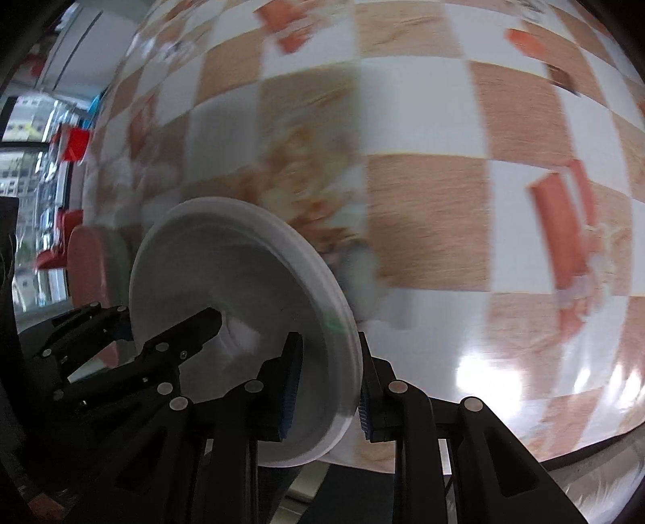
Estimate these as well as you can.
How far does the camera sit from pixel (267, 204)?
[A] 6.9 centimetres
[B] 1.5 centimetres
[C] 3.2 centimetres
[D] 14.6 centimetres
[D] 14.6 centimetres
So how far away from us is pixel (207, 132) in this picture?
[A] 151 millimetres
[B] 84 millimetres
[A] 151 millimetres
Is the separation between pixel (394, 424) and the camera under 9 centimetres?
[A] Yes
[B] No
[A] Yes
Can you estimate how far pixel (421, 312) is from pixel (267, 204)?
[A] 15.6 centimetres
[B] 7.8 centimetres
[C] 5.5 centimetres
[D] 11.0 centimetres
[D] 11.0 centimetres
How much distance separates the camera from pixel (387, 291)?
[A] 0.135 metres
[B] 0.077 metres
[A] 0.135 metres
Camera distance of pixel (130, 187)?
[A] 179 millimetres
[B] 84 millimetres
[A] 179 millimetres
